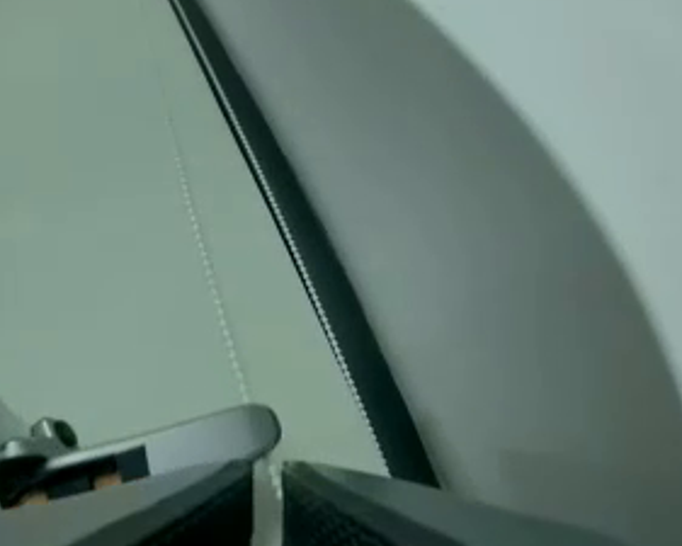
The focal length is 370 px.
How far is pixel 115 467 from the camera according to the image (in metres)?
0.12

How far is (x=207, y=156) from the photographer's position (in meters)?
0.33

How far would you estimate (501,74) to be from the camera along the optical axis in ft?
0.28

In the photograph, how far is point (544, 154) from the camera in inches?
3.27

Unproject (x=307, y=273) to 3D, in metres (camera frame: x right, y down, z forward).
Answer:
(-0.027, 0.000, 0.300)

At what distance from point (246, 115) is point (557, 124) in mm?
324

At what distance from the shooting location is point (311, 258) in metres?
0.30

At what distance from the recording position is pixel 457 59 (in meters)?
0.09

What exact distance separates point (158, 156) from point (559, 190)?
34.5 centimetres

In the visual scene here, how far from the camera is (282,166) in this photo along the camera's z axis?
328 millimetres

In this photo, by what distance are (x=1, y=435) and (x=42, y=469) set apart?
0.03 metres

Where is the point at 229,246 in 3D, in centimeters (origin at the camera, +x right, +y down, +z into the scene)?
(-9.4, -2.3, 30.1)

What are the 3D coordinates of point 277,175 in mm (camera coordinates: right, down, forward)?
(-56, -89, 324)

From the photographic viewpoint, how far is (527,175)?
0.300 feet

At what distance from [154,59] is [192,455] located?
0.43 m

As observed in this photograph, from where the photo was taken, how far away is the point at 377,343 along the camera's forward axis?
11.58 inches
